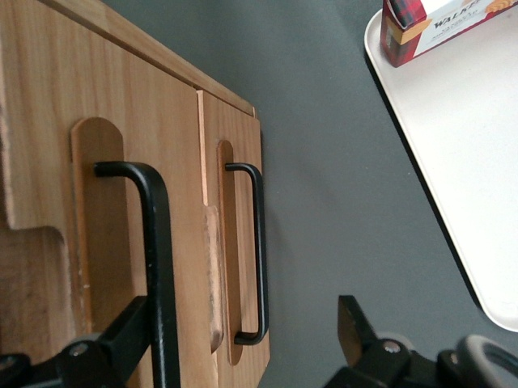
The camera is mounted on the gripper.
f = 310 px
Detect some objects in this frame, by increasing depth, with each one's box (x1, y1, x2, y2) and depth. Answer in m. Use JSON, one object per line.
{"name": "wooden cabinet", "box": [0, 0, 269, 388], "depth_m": 0.137}
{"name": "red shortbread box", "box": [380, 0, 518, 67], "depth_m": 0.261}
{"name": "white tray", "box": [365, 7, 518, 331], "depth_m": 0.336}

